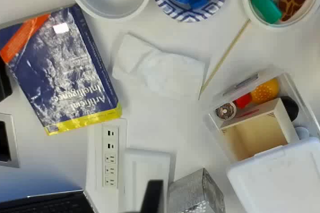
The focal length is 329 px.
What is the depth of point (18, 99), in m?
0.751
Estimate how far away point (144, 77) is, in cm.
72.2
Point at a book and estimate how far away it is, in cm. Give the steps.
Location: (57, 69)
Endpoints: (33, 17), (79, 128)
Size in pixels = sqrt((79 - 33)^2 + (128 - 17)^2) = 120 px
Physical size: about 23.6 cm
Distance from the camera = focal length * physical size / size in pixels = 329 * 23.6 / 120 = 64.7 cm
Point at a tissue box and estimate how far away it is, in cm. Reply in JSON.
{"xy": [197, 201], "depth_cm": 74.4}
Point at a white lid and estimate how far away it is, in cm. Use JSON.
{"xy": [288, 198], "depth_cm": 73.8}
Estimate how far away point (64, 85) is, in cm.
69.2
